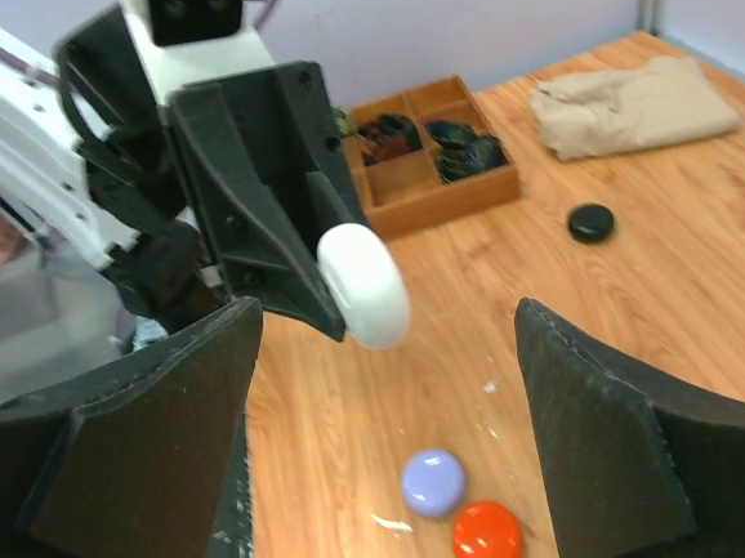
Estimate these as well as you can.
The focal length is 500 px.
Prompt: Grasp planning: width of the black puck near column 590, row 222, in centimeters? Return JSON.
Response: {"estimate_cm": 4.6}

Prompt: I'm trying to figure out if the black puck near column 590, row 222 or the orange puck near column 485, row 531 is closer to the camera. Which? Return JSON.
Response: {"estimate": "orange puck"}

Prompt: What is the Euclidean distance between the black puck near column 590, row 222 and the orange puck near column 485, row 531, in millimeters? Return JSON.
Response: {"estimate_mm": 318}

